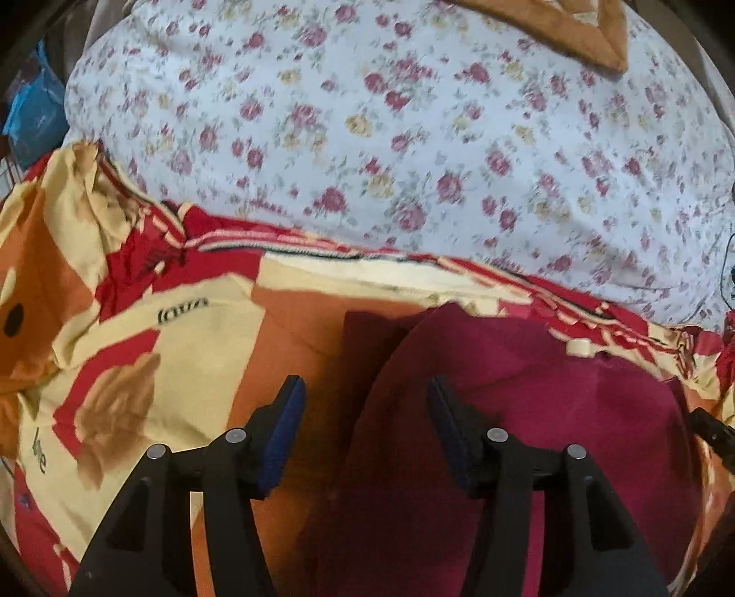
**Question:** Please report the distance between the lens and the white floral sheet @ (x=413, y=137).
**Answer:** 0.232 metres

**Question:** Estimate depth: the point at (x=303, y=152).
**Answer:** 0.242 metres

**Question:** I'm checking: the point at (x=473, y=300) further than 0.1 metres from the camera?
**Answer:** yes

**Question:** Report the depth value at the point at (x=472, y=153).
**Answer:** 0.233 metres

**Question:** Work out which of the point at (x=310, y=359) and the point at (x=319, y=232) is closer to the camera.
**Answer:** the point at (x=310, y=359)

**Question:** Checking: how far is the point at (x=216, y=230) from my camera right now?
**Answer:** 0.270 metres

